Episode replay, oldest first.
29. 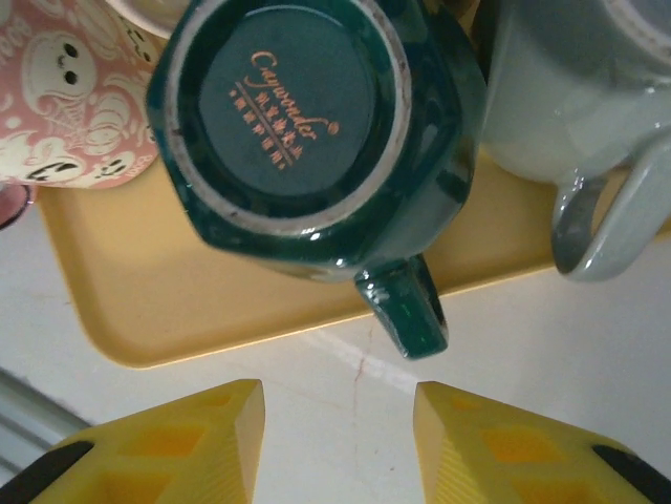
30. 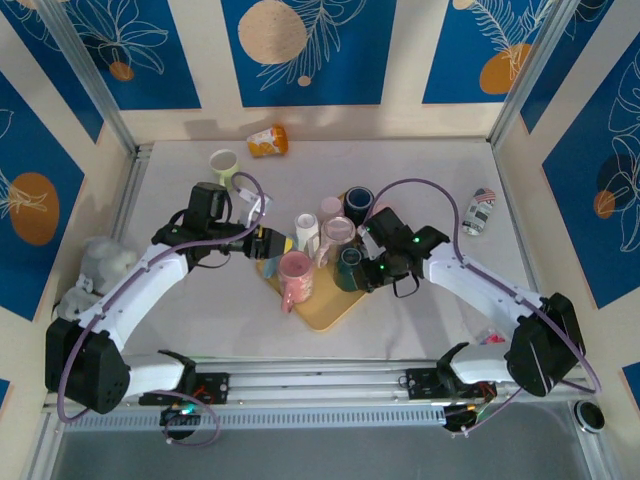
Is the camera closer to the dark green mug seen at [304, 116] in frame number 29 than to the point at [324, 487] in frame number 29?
Yep
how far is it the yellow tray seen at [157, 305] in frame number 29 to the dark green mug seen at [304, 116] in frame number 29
Estimated: 17.5 cm.
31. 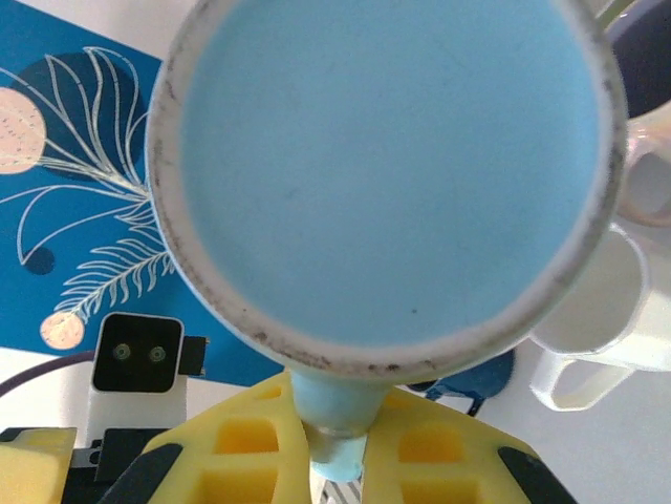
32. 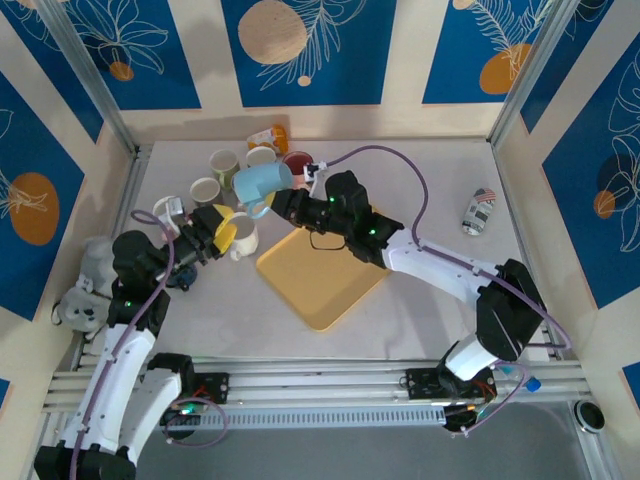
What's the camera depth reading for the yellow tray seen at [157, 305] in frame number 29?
Maybe 21.6 cm.
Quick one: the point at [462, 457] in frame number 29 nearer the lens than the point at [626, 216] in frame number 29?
Yep
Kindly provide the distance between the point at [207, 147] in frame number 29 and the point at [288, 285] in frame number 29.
Straight line: 12.4 cm.
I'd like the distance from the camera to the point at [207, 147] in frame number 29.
Roughly 7.8 cm from the viewpoint.
